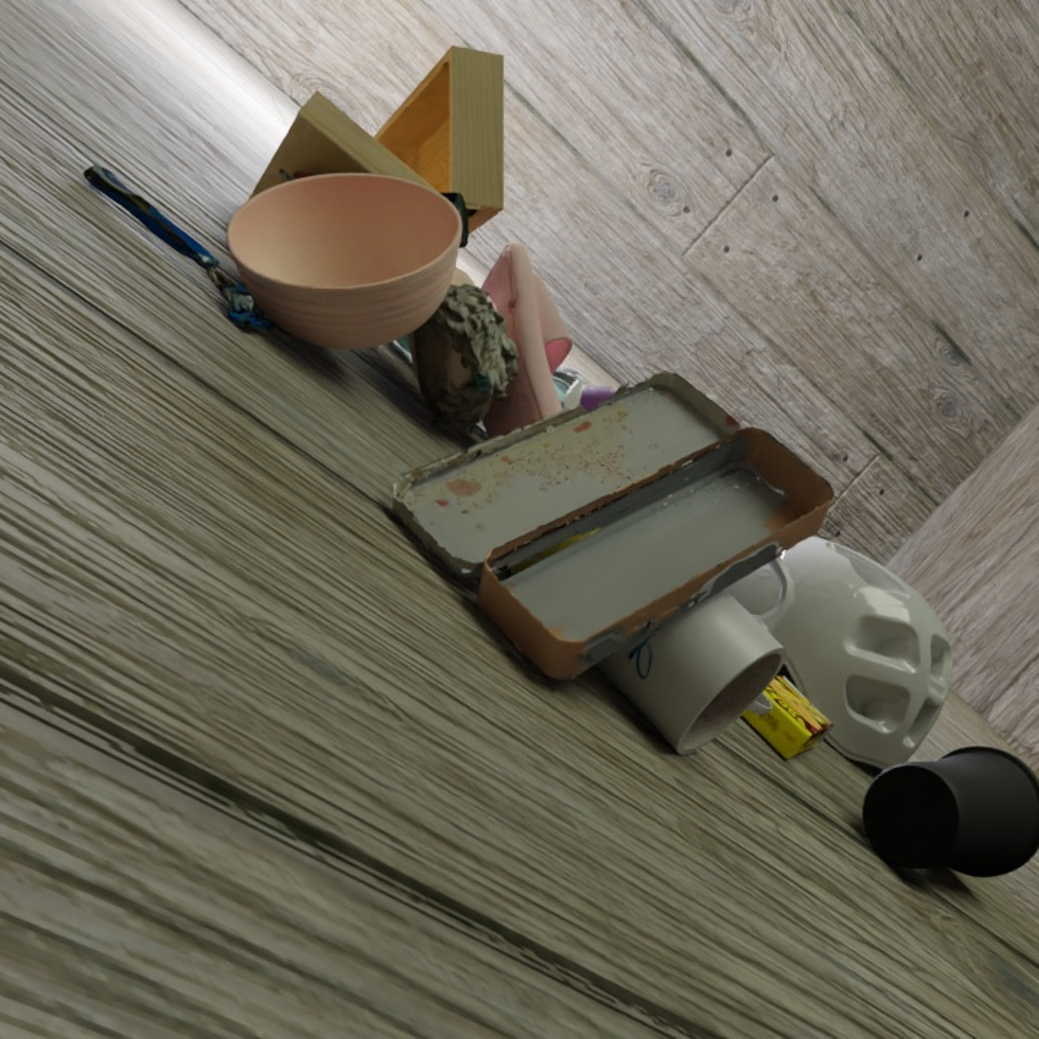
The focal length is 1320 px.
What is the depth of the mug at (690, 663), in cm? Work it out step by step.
Opposite edges: (639, 712), (762, 621)
Real span parallel to the image plane ≈ 8.7 cm
Span in the image = √((762 − 639)² + (712 − 621)²) = 153 px
Distance from the camera = focal length × real span ÷ span in the image = 1320 × 8.7 ÷ 153 = 75.1 cm
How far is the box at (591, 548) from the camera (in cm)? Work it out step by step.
Opposite edges: (482, 613), (772, 434)
Real span parallel to the image plane ≈ 18.8 cm
Span in the image = √((772 − 482)² + (613 − 434)²) = 341 px
Distance from the camera = focal length × real span ÷ span in the image = 1320 × 18.8 ÷ 341 = 72.8 cm
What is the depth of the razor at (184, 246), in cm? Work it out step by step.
Opposite edges: (97, 165), (265, 329)
Real span parallel to the image plane ≈ 14.1 cm
Span in the image = √((265 − 97)² + (329 − 165)²) = 235 px
Distance from the camera = focal length × real span ÷ span in the image = 1320 × 14.1 ÷ 235 = 79.2 cm
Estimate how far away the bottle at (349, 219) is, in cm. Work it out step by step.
Opposite edges: (239, 210), (470, 229)
Real span parallel to the image plane ≈ 16.7 cm
Span in the image = √((470 − 239)² + (229 − 210)²) = 232 px
Distance from the camera = focal length × real span ÷ span in the image = 1320 × 16.7 ÷ 232 = 95.0 cm
